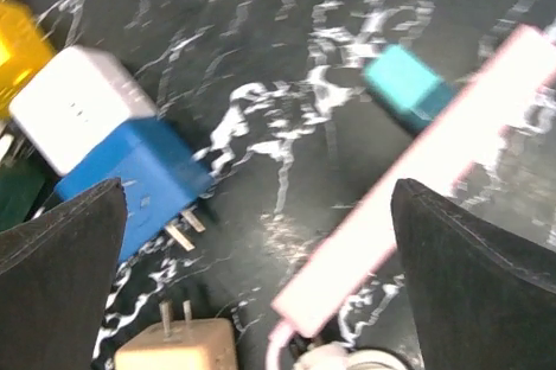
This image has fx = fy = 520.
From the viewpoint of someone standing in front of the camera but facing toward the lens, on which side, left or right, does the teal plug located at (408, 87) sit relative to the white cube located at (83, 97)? Left.
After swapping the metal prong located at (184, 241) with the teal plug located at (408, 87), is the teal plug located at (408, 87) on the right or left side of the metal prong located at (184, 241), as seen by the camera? Left.
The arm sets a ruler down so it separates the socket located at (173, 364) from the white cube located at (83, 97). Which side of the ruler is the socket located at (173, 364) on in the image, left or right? Right.
